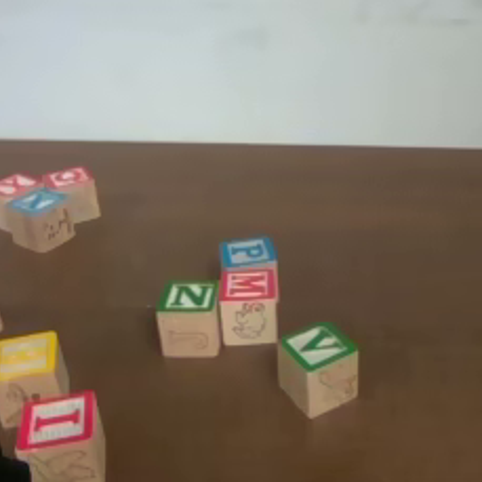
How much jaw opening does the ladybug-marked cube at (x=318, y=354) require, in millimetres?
~39 mm
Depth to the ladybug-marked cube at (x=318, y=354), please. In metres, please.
~0.329 m
